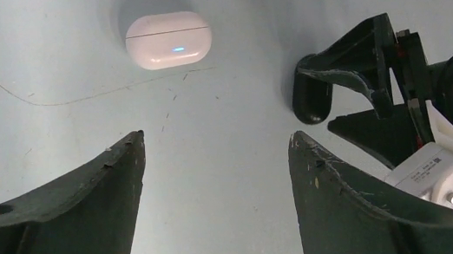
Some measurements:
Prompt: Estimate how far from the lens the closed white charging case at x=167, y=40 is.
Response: 27.2 cm

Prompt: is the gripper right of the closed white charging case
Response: yes

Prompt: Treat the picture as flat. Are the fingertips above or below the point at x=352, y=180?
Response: above

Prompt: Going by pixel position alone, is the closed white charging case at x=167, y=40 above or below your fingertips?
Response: above

